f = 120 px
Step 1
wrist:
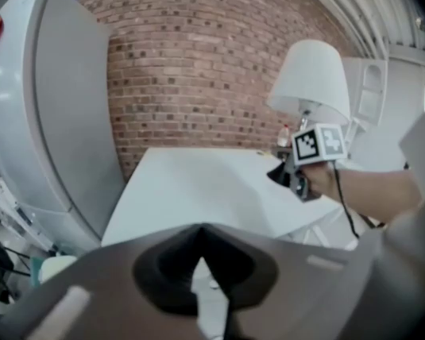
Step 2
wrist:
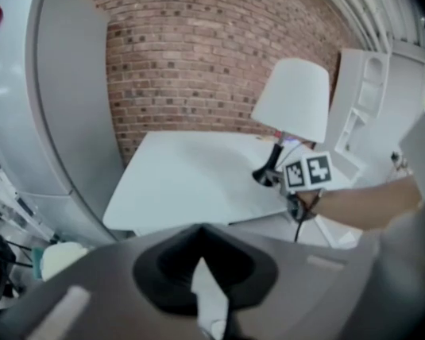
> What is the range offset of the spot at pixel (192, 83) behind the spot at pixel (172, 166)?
The spot at pixel (192, 83) is farther by 25.6 cm.
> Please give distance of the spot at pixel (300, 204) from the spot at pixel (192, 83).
~83.3 cm
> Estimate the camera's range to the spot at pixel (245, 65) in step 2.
Somewhere near 66.1 cm.
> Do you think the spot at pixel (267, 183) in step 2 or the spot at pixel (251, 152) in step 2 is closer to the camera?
The spot at pixel (267, 183) in step 2 is closer to the camera.
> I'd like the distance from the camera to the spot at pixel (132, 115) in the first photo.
Roughly 64.5 cm from the viewpoint.
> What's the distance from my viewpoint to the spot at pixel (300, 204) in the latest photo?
26.0 cm or so.
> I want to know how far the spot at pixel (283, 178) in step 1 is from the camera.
Somewhere near 31.2 cm.
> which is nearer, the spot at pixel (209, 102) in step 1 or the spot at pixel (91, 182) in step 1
The spot at pixel (91, 182) in step 1 is closer.
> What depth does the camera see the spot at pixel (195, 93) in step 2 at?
It's about 70.7 cm away.
